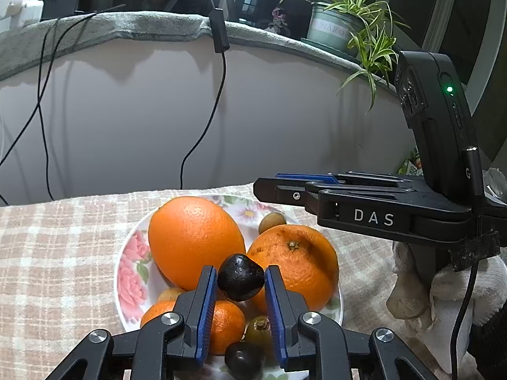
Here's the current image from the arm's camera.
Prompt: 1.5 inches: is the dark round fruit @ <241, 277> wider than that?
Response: No.

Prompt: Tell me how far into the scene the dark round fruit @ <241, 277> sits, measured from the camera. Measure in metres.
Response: 0.120

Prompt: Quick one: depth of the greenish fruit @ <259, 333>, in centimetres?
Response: 14.1

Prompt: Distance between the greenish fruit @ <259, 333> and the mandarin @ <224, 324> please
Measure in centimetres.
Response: 2.4

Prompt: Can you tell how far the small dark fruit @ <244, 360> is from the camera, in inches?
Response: 4.8

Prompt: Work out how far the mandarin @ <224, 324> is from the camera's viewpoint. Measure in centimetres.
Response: 13.8

